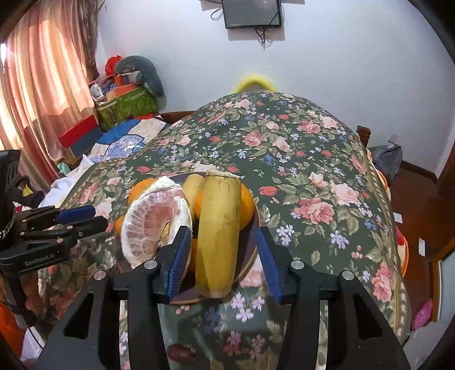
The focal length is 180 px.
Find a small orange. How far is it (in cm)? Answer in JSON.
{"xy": [247, 208], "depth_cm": 18.5}
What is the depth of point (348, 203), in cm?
22.6
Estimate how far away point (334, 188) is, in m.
0.255
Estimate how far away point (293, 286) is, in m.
0.064
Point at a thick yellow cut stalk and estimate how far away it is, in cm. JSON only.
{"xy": [220, 210], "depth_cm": 13.8}
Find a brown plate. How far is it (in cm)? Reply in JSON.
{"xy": [188, 296], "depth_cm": 15.0}
